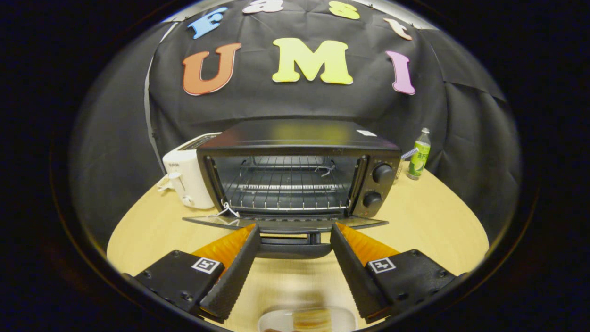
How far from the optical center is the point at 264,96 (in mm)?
564

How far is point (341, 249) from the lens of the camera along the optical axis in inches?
4.04

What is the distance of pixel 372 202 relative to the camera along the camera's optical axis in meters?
0.238

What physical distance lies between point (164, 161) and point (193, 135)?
0.409m

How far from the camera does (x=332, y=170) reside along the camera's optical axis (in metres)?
0.425

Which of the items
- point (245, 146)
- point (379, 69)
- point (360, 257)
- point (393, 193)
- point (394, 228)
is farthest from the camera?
point (379, 69)

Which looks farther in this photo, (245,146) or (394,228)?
(394,228)

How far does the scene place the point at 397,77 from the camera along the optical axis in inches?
20.23

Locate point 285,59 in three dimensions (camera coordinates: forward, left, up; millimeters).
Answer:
(515, 42, 530)

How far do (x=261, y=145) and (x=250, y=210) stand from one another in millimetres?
166

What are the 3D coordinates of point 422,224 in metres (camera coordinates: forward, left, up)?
(0.249, -0.307, -0.158)

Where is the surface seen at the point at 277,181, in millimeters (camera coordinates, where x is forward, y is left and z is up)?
(392, 46, -45)

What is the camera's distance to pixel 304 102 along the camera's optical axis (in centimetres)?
58.1

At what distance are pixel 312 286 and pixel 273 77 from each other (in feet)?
2.437

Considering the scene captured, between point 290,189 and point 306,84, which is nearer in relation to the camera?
point 290,189

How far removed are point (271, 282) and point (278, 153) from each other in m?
0.228

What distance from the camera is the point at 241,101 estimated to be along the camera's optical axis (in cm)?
56.1

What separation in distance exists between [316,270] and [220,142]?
286 mm

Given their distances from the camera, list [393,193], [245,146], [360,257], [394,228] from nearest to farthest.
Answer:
[360,257] < [245,146] < [394,228] < [393,193]

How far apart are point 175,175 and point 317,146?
0.295 m

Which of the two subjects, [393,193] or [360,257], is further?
[393,193]

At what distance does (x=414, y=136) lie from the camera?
65.4 centimetres

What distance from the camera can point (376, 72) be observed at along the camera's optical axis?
525 mm
